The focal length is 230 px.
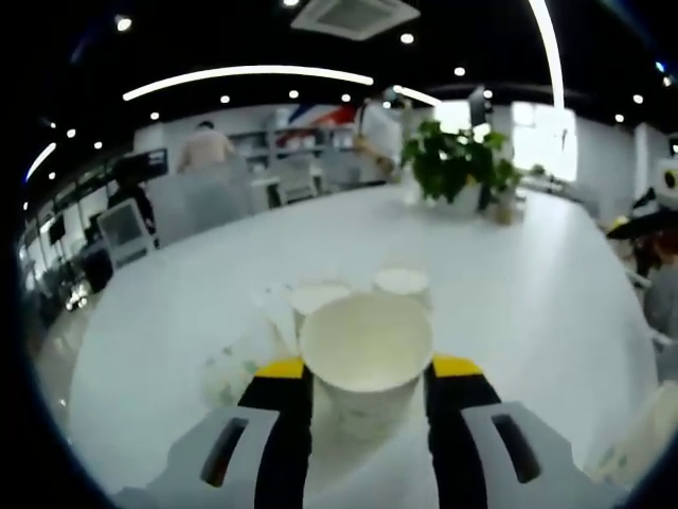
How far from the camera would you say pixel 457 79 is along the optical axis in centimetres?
332.6

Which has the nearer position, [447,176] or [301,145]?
[447,176]

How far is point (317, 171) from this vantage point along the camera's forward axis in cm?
274.1

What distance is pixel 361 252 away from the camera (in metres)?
0.440

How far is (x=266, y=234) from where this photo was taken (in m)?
0.580

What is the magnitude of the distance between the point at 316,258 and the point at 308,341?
33.9 centimetres

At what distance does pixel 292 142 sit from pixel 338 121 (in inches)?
58.68

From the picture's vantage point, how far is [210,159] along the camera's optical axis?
154.8 cm

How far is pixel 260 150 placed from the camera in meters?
4.133

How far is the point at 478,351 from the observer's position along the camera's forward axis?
202 millimetres

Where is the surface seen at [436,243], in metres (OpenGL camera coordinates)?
(0.161, 0.037, -0.461)

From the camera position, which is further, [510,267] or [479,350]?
[510,267]

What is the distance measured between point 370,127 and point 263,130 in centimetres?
410.6

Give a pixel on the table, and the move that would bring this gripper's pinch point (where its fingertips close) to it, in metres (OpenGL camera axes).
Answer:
(530, 276), offset (0.301, 0.023, -0.192)

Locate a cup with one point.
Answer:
[364, 353]

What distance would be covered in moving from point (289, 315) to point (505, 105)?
5.996 metres

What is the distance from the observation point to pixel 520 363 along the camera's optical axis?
17.4 cm

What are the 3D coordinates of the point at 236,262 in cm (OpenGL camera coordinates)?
(-26.7, -0.4, -43.1)

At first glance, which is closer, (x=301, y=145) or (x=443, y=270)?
(x=443, y=270)
